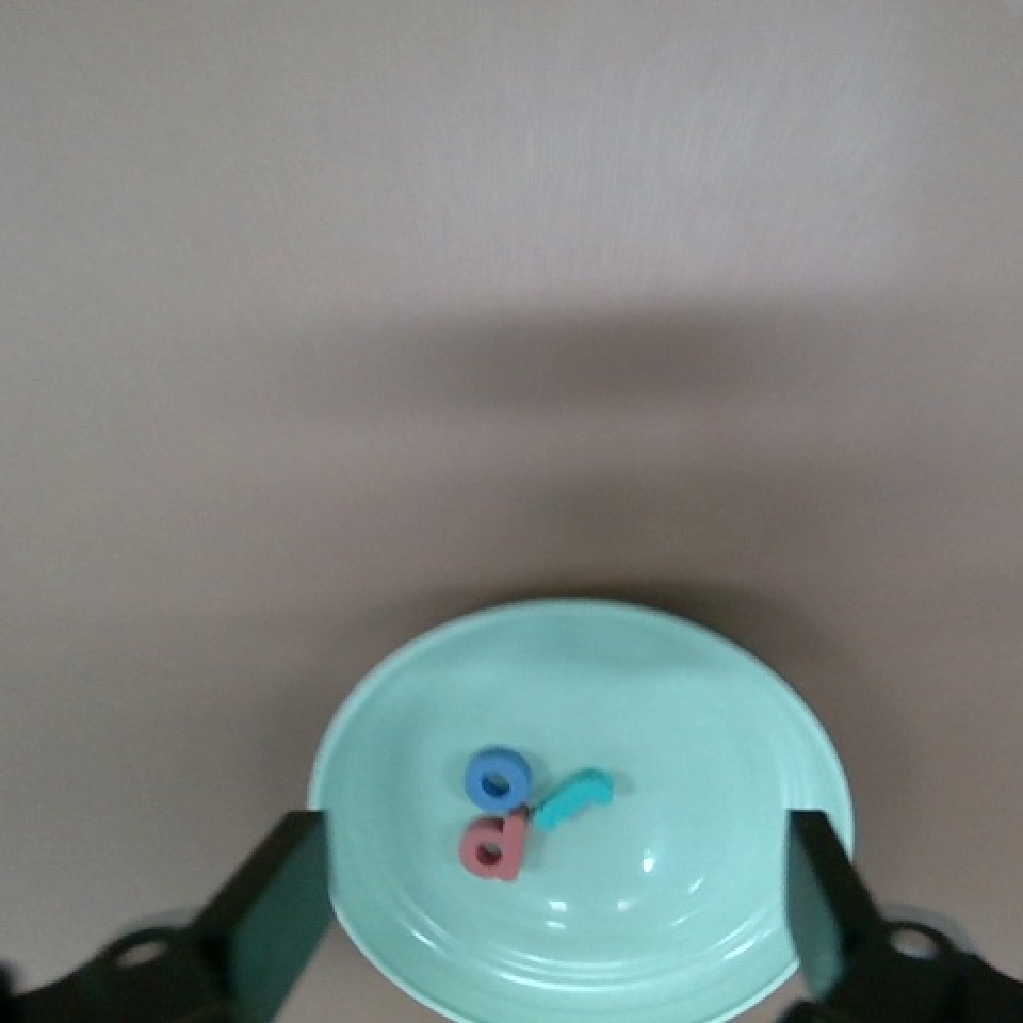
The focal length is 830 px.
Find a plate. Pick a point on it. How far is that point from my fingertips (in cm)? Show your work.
Where the fingertips would meet: at (560, 832), depth ≈ 16.4 cm
Plate: at (640, 915), depth ≈ 33.4 cm
Ahead = object depth − fingertip depth = 33.4 − 16.4 = 17.0 cm
Right of the fingertips ≈ 2.2 cm
Down from the fingertips ≈ 9.8 cm
Distance = √(ahead² + right² + down²) = √(17.0² + 2.2² + 9.8²) = 19.7 cm
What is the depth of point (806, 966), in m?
0.133
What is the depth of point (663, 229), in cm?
25.9
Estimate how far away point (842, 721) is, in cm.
31.1
